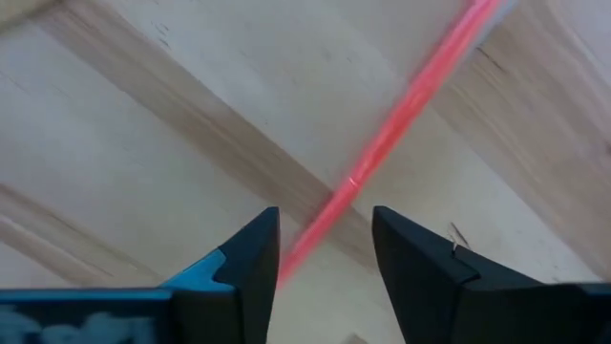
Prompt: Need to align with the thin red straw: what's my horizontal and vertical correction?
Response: 38 millimetres right, 56 millimetres up

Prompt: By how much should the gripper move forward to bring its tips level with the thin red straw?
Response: 12 millimetres

